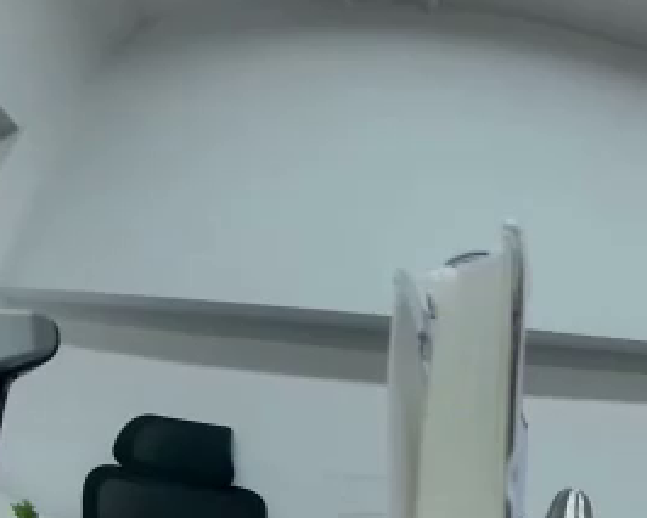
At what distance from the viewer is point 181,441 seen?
1.015m

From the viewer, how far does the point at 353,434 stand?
959 mm

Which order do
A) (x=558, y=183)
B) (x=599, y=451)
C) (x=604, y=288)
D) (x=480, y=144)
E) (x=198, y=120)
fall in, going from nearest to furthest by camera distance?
(x=599, y=451) → (x=604, y=288) → (x=558, y=183) → (x=480, y=144) → (x=198, y=120)

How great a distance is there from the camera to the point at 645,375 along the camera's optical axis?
0.762 meters

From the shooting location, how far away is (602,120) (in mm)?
1152

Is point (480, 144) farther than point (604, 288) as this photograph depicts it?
Yes

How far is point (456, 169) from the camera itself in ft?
3.801

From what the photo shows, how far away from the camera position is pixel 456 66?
1437mm

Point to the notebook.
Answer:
(460, 451)

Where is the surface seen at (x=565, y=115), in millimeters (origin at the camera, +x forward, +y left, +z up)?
(1195, -858, 607)

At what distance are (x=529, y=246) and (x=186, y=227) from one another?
1.089 meters

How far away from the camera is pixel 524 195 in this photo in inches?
41.33

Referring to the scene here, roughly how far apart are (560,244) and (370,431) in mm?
786

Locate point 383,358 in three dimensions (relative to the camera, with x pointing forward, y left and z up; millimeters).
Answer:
(1041, -160, -284)

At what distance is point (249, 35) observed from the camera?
1.879 m

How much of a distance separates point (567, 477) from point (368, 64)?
169.5cm

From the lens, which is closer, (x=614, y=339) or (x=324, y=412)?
(x=614, y=339)

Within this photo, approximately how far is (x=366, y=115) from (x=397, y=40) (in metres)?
0.539
